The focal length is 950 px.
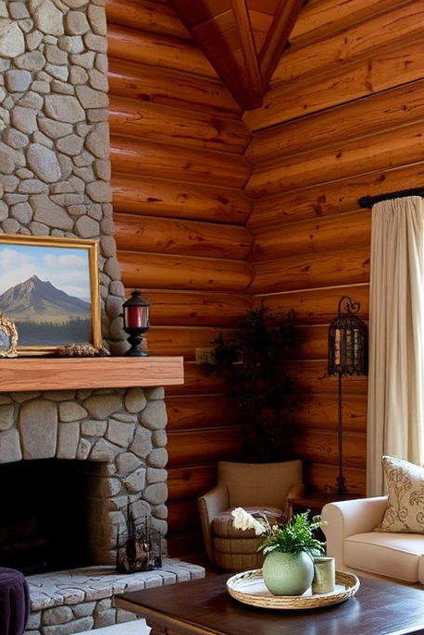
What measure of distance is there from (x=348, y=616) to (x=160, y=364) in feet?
9.25

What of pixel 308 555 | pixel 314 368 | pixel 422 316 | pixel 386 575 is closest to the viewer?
pixel 308 555

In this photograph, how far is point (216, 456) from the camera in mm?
7391

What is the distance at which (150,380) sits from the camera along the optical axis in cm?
602

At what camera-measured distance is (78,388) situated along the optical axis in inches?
228

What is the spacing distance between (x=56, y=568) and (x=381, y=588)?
2743 millimetres

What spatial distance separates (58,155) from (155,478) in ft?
7.07

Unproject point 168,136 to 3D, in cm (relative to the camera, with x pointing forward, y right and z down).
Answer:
(730, -32, -137)

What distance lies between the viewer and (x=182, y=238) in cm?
736

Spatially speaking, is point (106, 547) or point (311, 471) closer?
point (106, 547)

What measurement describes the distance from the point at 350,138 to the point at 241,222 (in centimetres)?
138

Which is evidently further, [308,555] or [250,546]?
[250,546]

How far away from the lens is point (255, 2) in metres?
6.97

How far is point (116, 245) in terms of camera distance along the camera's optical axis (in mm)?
6798

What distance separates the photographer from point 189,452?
23.8 ft

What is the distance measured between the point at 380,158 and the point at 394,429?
1847mm

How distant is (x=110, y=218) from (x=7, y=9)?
1402mm

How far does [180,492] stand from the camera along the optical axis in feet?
23.5

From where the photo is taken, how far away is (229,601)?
12.7 feet

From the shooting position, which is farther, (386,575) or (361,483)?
(361,483)

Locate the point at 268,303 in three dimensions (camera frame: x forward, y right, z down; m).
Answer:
(7.56, 0.46, -0.11)

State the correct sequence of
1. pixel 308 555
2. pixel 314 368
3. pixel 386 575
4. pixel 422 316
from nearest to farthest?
pixel 308 555 < pixel 386 575 < pixel 422 316 < pixel 314 368

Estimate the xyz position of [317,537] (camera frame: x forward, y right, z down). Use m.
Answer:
(5.76, 0.65, 1.36)
